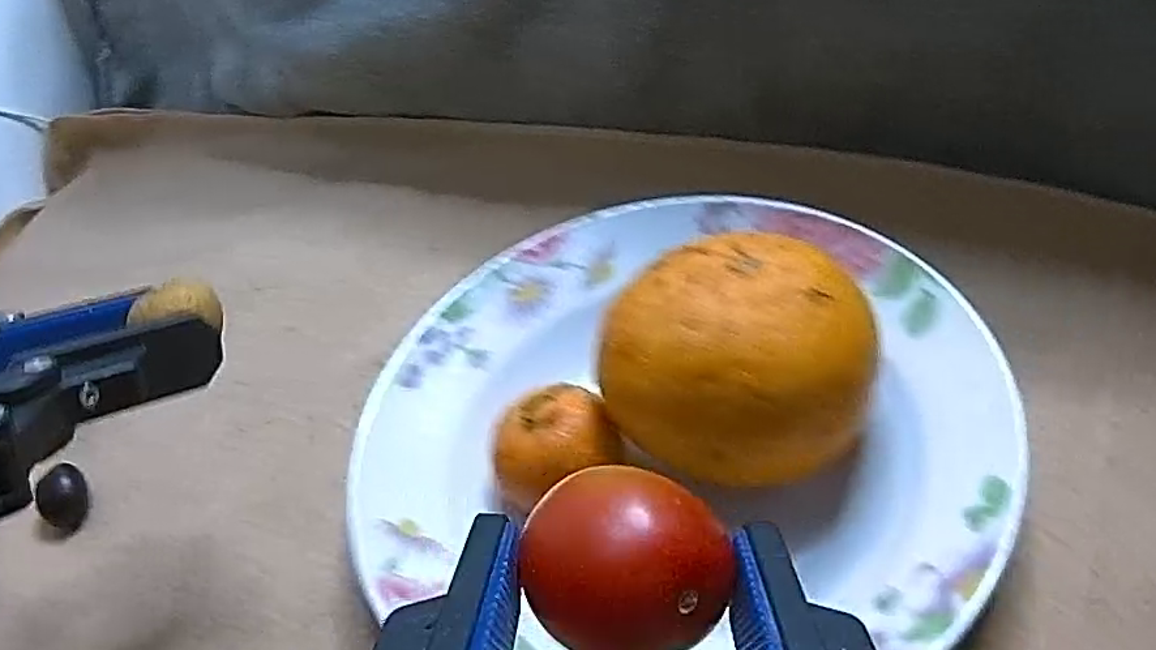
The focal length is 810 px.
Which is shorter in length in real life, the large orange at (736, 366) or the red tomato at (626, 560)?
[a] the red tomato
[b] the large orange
[a]
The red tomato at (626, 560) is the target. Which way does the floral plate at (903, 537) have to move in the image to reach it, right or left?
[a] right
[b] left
[b]
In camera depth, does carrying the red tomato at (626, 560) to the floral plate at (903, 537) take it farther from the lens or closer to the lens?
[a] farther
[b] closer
[a]
